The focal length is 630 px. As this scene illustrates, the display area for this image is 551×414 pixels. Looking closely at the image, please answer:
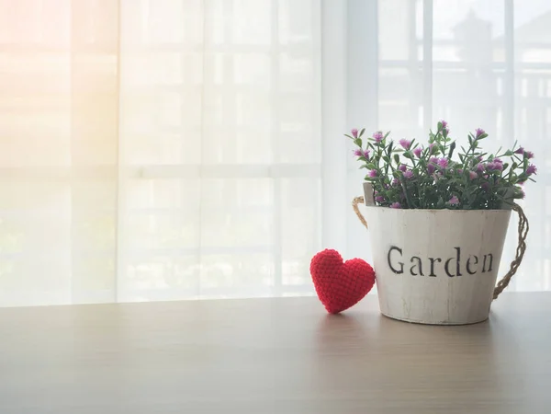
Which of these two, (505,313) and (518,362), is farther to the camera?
(505,313)

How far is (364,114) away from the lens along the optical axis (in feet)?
6.82

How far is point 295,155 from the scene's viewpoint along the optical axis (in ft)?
6.63

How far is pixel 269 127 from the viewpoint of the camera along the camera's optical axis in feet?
6.57

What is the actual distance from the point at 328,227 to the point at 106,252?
0.71m

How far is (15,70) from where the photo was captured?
6.35 ft

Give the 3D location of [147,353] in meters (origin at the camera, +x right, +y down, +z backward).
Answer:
(-0.12, 0.14, -0.59)

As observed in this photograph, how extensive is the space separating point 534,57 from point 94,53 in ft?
4.77

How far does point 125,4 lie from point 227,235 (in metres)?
0.79

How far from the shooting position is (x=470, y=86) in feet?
6.94

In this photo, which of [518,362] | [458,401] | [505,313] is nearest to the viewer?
[458,401]

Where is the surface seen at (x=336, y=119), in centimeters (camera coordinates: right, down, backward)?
(20, -28, -204)

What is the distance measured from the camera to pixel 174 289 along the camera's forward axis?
2.00 m

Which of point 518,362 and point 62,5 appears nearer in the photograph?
point 518,362

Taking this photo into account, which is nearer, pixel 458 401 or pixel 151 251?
pixel 458 401

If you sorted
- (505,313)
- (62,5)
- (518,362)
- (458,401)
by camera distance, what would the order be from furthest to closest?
(62,5) → (505,313) → (518,362) → (458,401)

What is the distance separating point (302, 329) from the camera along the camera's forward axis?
71cm

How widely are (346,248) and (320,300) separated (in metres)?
1.18

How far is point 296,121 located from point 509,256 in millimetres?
850

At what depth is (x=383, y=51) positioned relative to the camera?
6.83 ft

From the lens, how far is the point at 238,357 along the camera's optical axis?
0.58 m

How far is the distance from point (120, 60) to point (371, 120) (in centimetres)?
83

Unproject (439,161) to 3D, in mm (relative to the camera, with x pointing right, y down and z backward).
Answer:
(193, -53, -741)
